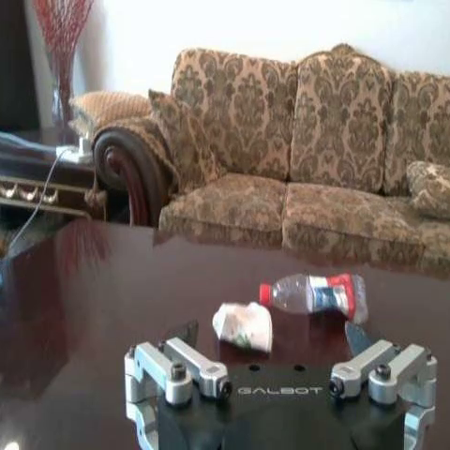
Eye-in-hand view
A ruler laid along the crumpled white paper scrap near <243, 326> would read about 11 cm.
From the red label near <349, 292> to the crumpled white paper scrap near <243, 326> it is 24 cm.
